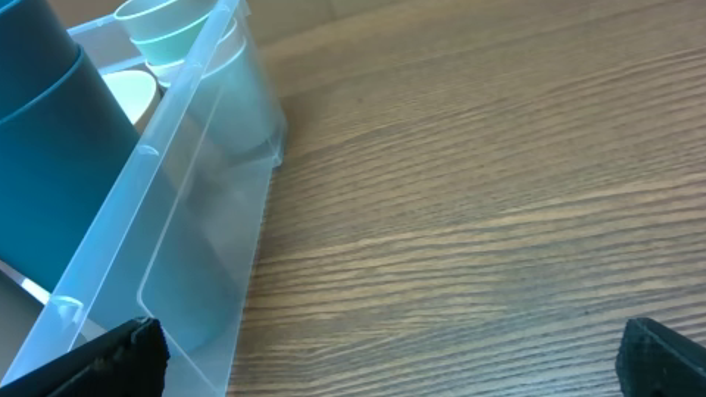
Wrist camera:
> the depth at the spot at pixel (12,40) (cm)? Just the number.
17.4
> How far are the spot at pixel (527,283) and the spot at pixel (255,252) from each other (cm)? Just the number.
18.5
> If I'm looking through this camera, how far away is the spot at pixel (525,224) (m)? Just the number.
0.280
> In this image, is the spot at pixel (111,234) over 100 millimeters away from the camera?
Yes
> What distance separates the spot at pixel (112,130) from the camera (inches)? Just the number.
8.8
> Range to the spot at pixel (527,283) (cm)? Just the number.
25.4
